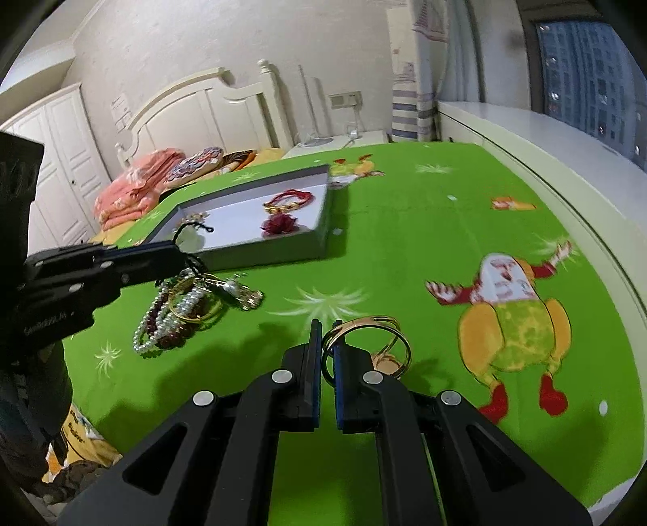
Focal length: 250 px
**Question:** Determine the distance from the point at 267,406 to the point at 488,297. Measure in cm. Answer in a sentence.
**Answer:** The actual distance between the point at 267,406 and the point at 488,297 is close to 16.8 cm.

**Question:** The point at 236,138 is how far from the camera, in cm? Answer in a sentence.
**Answer:** Relative to the camera, the point at 236,138 sits at a depth of 133.4 cm.

**Question:** Which is nearer to us in this shot, the point at 220,304 or the point at 488,297? Answer in a sentence.
**Answer:** Comparing how far the point at 220,304 and the point at 488,297 are from the camera, the nearer is the point at 488,297.

**Question:** Camera-wise, the point at 502,323 or the point at 506,164, which is closer? Answer in a sentence.
**Answer:** Of the point at 506,164 and the point at 502,323, the one nearer the lens is the point at 502,323.

**Question:** Depth to the point at 267,406, please. Measure in cm. Answer in a sentence.
**Answer:** The estimated depth of the point at 267,406 from the camera is 6.4 cm.

